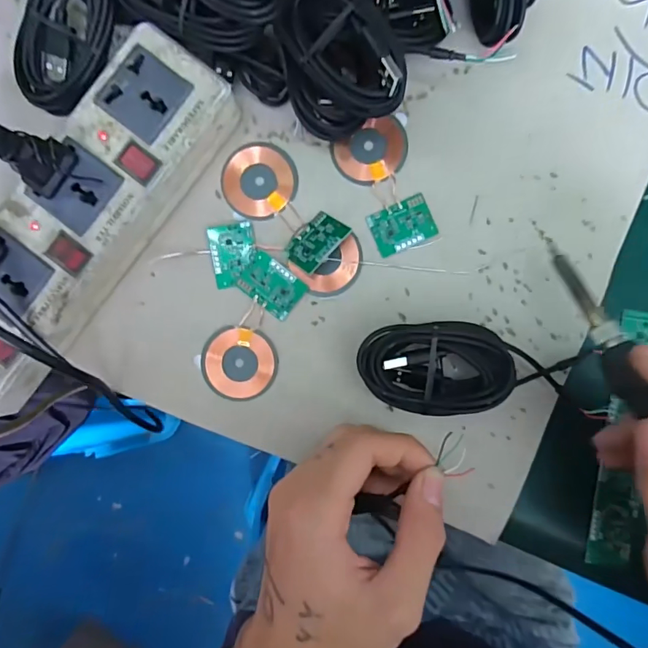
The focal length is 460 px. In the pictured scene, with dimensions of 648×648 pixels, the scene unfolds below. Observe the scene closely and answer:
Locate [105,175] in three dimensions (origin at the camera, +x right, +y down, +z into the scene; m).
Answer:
(-0.106, -0.071, 0.235)

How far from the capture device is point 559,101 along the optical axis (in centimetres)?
26.4

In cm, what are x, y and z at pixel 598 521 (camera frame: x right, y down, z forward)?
(15.6, 11.3, 25.1)

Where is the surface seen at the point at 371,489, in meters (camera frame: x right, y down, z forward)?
(0.026, 0.091, 0.245)

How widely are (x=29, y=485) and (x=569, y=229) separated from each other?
1145mm

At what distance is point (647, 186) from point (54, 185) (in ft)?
1.02

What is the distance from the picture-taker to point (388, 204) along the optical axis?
0.26 meters

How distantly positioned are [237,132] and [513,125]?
6.06 inches

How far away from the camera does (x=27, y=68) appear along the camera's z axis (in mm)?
259

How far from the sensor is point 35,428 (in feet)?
1.63

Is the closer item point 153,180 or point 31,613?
point 153,180

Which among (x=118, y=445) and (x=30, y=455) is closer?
(x=30, y=455)

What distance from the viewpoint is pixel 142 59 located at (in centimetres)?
24.0

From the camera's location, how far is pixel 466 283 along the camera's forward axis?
0.26m

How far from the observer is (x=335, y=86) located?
233mm

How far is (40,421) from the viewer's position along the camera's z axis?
49.9cm

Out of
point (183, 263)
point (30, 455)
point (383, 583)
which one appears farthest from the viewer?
point (30, 455)

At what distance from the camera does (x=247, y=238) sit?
261 millimetres

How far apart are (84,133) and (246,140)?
8.1cm

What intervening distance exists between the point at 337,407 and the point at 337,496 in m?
0.07

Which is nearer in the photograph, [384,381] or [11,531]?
[384,381]

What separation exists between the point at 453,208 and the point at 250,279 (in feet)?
0.39

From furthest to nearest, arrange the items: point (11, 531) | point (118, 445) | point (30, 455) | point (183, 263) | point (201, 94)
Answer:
point (11, 531), point (118, 445), point (30, 455), point (183, 263), point (201, 94)
